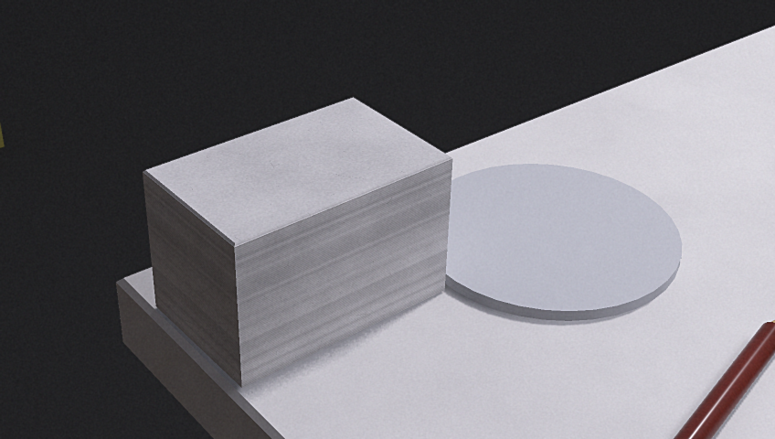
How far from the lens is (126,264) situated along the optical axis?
1859 mm

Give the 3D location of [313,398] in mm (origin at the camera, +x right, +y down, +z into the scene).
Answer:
(-22, 53, 363)

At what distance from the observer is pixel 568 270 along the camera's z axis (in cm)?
41.4

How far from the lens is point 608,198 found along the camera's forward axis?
0.453m

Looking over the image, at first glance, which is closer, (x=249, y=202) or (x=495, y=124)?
(x=249, y=202)

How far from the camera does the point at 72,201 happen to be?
2003 mm

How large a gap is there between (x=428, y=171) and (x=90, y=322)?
1.441m

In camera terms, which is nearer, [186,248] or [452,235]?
[186,248]

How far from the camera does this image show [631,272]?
41.4cm

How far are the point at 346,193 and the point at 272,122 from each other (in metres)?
1.903

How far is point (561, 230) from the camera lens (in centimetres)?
43.5

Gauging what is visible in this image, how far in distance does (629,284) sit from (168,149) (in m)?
1.811

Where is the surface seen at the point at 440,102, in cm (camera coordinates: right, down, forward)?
(10.0, -22.2, 232.4)

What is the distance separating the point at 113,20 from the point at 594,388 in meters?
2.371

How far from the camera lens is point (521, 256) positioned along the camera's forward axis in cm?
42.0

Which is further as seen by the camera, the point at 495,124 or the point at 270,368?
the point at 495,124

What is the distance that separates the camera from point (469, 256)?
41.9 cm

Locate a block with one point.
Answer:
[297, 235]
